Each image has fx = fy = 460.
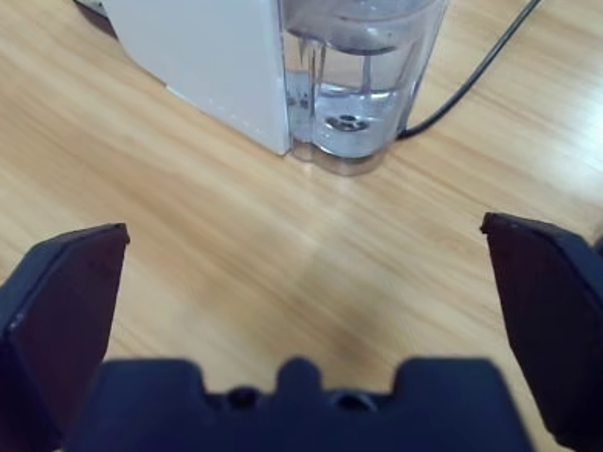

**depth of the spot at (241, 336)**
Somewhere near 30.6 cm.

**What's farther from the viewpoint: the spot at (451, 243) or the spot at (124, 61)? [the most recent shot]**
Looks like the spot at (124, 61).

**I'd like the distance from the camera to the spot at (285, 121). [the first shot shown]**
Its depth is about 33.3 cm.

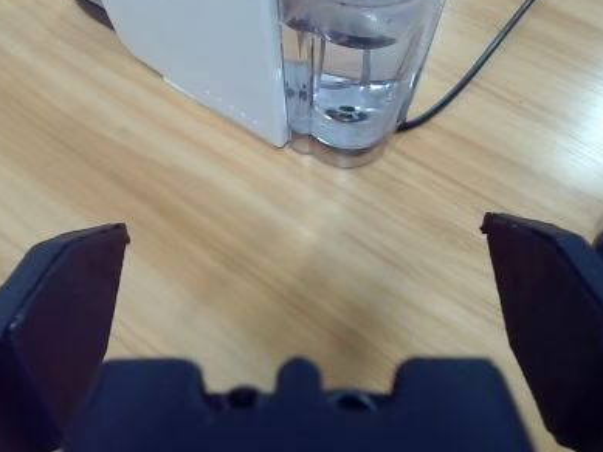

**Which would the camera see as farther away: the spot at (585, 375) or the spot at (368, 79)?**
Farther: the spot at (368, 79)

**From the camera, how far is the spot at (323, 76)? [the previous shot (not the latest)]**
It's about 27.5 cm away.

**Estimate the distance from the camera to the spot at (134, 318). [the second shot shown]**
Around 30.6 cm.

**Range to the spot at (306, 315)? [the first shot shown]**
Around 31.2 cm.

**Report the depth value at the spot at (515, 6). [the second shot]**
42.7 cm from the camera.

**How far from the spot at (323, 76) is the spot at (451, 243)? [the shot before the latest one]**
Looks like 15.1 cm.

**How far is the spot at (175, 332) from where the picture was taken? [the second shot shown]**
Looks like 30.1 cm.

